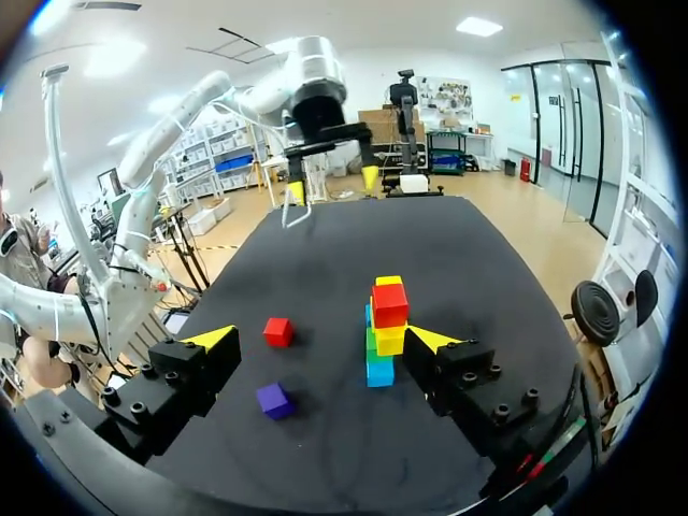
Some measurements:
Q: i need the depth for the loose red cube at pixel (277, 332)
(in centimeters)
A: 28.8 cm
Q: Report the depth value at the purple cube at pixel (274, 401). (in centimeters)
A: 20.0 cm
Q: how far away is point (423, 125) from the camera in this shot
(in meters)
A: 3.062 m
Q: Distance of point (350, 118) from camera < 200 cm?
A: no
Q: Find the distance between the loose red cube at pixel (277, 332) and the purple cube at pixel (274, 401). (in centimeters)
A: 10.2 cm
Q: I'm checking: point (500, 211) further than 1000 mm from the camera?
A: yes
